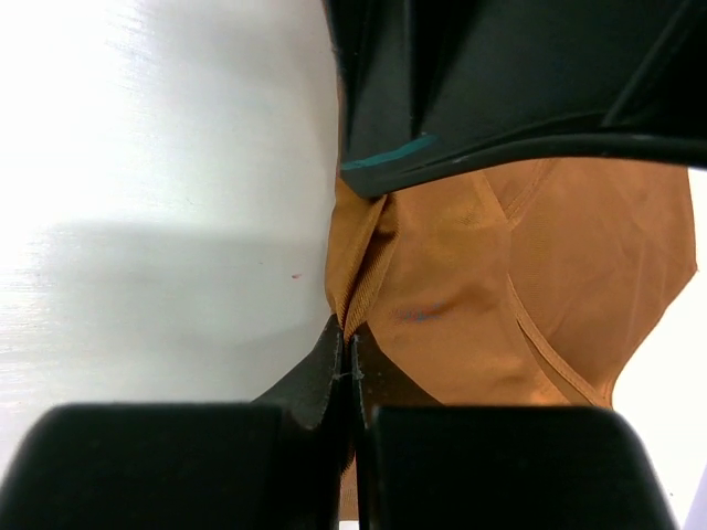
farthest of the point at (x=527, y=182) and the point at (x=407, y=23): point at (x=527, y=182)
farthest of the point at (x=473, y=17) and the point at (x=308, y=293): point at (x=308, y=293)
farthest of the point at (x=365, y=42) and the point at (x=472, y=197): point at (x=472, y=197)
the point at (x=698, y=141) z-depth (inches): 2
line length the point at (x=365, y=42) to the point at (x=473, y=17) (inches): 1
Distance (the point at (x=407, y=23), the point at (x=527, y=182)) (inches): 6
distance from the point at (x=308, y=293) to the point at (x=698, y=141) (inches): 5
